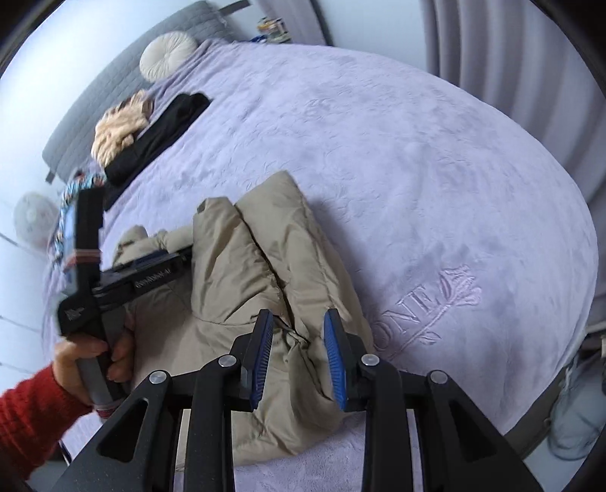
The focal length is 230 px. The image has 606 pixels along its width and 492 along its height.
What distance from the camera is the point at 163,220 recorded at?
407 millimetres

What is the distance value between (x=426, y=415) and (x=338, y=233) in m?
0.212

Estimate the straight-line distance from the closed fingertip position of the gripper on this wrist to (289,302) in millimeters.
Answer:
42

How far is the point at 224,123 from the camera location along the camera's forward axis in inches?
18.02

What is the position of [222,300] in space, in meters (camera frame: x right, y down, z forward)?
(-0.057, 0.033, 0.174)

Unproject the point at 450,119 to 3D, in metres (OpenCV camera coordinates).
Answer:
(0.234, -0.211, 0.247)

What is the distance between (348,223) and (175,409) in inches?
9.19

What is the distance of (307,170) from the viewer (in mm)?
308

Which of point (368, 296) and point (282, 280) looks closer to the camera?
point (282, 280)

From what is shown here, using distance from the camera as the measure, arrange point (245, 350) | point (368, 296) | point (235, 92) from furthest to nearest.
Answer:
point (235, 92), point (368, 296), point (245, 350)

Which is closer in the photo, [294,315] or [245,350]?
[245,350]

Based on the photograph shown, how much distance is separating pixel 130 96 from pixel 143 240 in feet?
4.514

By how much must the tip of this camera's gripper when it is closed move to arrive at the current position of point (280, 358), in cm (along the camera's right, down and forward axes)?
(-1.2, 3.3, 2.2)

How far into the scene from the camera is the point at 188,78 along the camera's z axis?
2.601 feet

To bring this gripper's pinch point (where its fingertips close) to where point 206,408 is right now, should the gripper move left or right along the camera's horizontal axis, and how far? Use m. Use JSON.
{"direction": "left", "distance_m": 0.027}

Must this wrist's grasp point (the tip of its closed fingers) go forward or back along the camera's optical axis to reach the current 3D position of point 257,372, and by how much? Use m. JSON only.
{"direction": "back", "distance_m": 0.053}

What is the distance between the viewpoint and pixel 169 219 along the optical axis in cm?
39.7

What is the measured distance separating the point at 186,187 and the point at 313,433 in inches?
17.65

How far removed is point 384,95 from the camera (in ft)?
1.023

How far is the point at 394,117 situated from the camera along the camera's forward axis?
0.943 ft

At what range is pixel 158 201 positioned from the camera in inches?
17.54

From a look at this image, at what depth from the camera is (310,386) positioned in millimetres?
134

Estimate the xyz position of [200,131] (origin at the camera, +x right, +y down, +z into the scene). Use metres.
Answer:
(-0.243, -0.324, 0.495)

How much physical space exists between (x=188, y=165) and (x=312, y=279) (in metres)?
0.434

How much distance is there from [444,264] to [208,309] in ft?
0.721

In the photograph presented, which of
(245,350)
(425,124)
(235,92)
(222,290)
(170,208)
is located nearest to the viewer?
(245,350)

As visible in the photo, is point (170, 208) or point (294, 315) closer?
point (294, 315)
